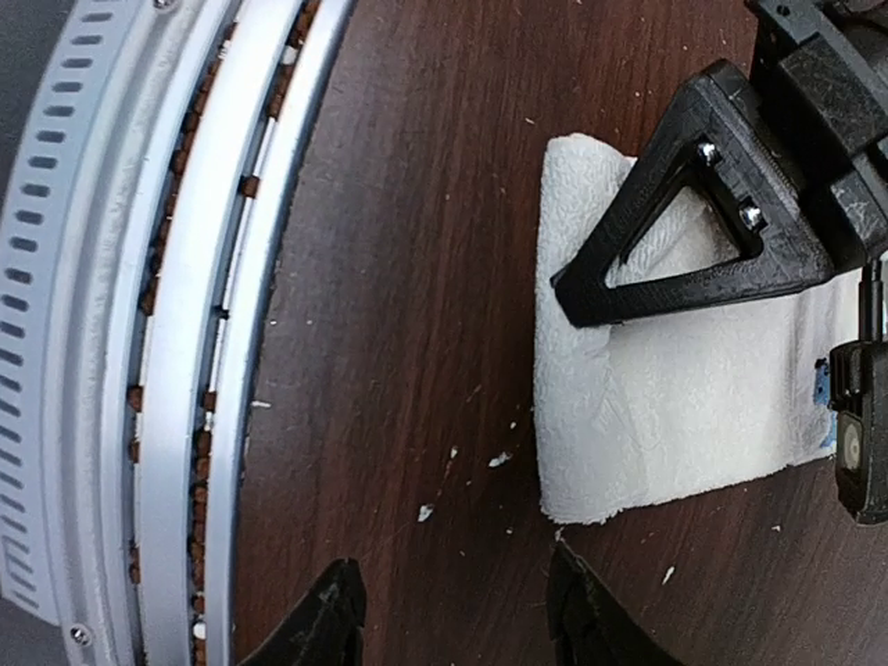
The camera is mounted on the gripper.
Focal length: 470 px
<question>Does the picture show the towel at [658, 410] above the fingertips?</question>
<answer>Yes</answer>
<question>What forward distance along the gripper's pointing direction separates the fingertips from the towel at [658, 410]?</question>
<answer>About 0.068 metres</answer>
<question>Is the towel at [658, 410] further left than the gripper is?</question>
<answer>No</answer>
